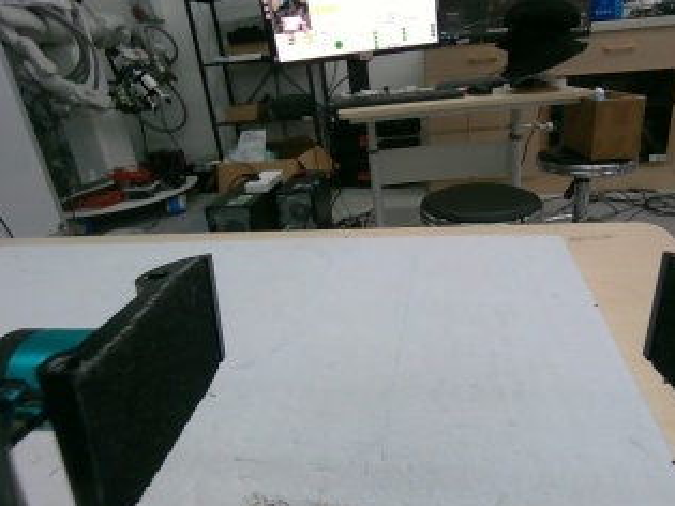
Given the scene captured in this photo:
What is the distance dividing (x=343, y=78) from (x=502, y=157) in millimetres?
1613

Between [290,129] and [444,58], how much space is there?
3.999ft

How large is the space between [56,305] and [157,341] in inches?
14.90

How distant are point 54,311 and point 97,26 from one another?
312.5 cm

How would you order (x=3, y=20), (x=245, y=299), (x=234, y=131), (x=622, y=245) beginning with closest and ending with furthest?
1. (x=245, y=299)
2. (x=622, y=245)
3. (x=3, y=20)
4. (x=234, y=131)

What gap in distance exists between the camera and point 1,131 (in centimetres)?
214.4

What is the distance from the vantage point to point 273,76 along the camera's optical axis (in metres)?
3.387

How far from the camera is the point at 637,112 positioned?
1315mm

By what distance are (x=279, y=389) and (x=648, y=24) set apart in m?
2.704

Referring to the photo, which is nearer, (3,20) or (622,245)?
(622,245)

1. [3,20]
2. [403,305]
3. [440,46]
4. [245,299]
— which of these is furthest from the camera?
[3,20]

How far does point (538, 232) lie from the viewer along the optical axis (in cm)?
44.6

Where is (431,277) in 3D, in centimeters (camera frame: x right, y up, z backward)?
(7.4, -1.9, -35.7)

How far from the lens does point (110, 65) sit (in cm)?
296.8

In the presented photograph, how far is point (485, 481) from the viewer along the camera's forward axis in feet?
0.606

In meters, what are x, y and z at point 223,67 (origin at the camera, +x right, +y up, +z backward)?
(-0.805, 1.330, -3.431)

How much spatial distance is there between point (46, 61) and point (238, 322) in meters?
2.801

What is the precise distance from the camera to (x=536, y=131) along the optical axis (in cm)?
241.9

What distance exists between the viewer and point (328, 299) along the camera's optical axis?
13.65 inches

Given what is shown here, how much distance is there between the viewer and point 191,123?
138.66 inches

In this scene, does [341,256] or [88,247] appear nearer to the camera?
[341,256]

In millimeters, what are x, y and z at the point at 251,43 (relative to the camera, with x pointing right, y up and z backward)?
(-564, 1397, -3176)
